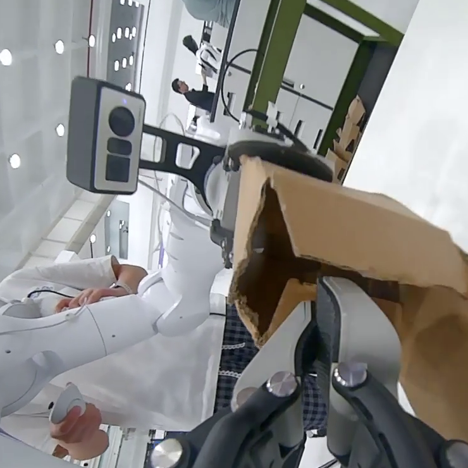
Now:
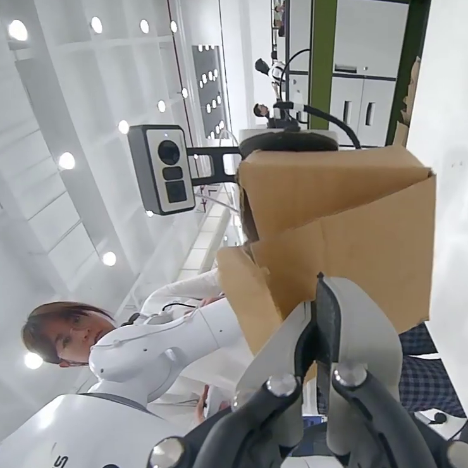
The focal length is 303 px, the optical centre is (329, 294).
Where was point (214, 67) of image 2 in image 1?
[133, 26]
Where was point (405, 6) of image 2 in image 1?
[355, 44]
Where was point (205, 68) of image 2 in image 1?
[123, 23]
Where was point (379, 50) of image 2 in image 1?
[322, 76]
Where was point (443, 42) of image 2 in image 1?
[402, 98]
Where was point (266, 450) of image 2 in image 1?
on the gripper
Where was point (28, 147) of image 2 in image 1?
out of view
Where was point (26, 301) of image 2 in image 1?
out of view
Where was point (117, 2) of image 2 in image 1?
out of view
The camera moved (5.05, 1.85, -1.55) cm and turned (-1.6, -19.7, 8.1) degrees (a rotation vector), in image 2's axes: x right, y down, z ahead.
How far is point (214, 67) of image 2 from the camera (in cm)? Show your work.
Same point in image 1: (133, 26)
Lens distortion: too large to triangulate
Depth by eye ~ 561.6 cm
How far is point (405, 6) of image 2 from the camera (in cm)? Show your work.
Same point in image 1: (355, 44)
Lens distortion: too large to triangulate
Depth by eye ~ 76.5 cm
